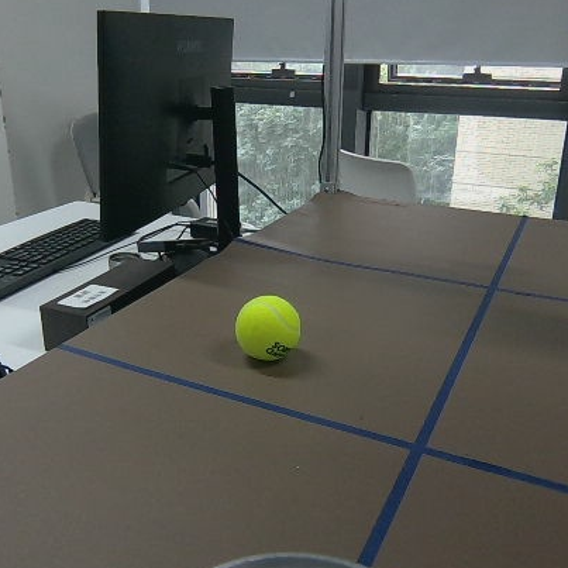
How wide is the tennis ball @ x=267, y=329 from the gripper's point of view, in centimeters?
6.6 cm.

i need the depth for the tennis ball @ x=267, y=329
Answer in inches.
26.2 in.

